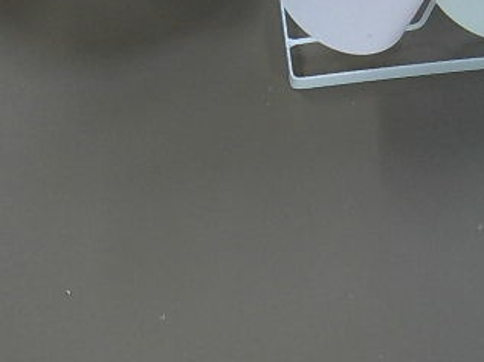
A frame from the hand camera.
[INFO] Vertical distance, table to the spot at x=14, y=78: 0.000 m
